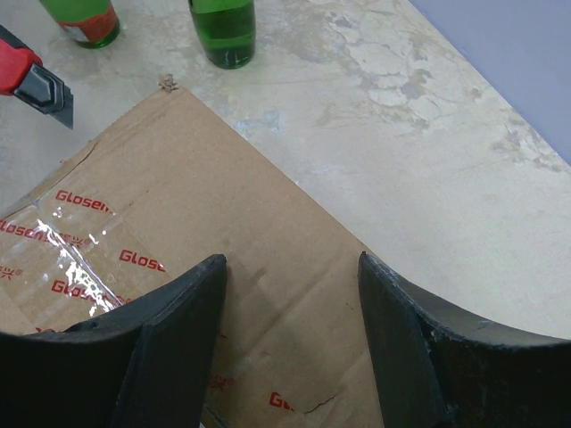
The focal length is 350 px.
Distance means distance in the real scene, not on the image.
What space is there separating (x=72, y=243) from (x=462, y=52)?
1.517 feet

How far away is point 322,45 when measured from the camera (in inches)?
16.79

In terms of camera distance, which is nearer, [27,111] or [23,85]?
[23,85]

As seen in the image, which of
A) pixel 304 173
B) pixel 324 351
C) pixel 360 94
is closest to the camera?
pixel 324 351

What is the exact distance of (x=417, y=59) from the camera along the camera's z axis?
0.42 meters

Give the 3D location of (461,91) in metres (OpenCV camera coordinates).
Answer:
(0.197, -0.150, 0.406)

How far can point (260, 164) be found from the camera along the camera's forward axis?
16.6cm

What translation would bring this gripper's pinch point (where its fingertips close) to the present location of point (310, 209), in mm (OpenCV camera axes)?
(10, -22, 9)

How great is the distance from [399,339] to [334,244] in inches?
2.57

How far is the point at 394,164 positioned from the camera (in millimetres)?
377

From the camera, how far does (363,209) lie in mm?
361

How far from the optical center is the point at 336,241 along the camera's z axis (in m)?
0.15

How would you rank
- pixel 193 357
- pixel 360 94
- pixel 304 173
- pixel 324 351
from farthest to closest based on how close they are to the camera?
pixel 360 94 > pixel 304 173 > pixel 324 351 > pixel 193 357

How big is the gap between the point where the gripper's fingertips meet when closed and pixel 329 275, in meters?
0.02

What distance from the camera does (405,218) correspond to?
14.11 inches

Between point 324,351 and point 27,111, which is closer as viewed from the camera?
point 324,351

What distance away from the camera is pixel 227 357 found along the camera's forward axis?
0.14m

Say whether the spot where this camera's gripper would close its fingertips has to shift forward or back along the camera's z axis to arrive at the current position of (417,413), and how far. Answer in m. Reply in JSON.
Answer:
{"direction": "back", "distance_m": 0.068}

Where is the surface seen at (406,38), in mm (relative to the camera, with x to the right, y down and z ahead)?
(140, -223, 430)

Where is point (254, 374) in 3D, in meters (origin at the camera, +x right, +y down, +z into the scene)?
(-0.015, 0.061, 0.137)

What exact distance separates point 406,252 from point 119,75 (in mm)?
384

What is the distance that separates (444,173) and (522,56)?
14.8 centimetres

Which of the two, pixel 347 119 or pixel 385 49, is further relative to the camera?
pixel 385 49

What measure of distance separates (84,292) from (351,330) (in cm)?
11.4

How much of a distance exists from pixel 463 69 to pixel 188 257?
41.2 cm

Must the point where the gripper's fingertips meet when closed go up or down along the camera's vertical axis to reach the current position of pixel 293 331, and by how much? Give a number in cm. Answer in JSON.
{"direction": "down", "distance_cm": 2.7}

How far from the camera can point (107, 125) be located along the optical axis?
0.39m
